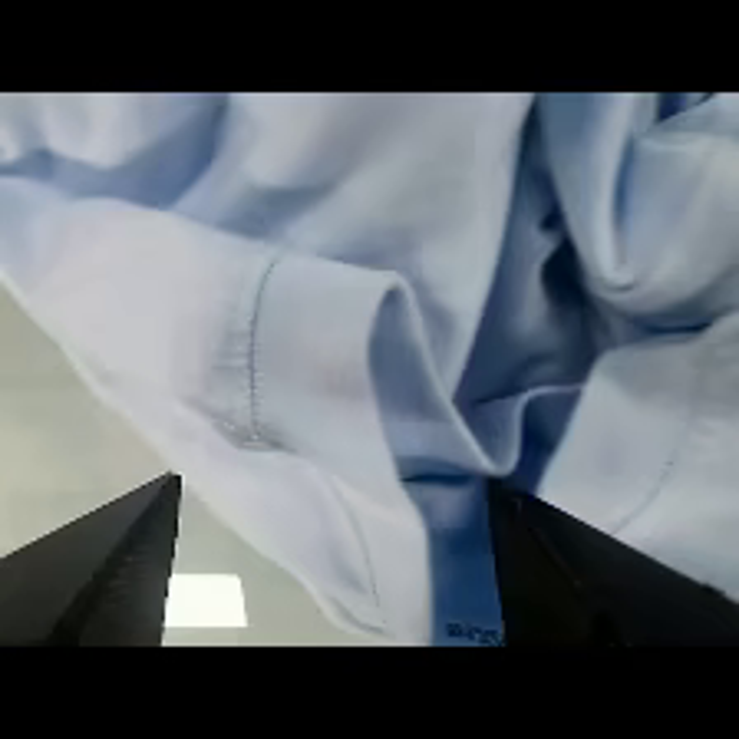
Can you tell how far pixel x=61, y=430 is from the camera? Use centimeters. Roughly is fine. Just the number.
27
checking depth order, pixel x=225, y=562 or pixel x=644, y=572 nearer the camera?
pixel x=644, y=572
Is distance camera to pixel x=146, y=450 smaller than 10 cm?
nope
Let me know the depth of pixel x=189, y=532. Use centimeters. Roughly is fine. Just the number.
28
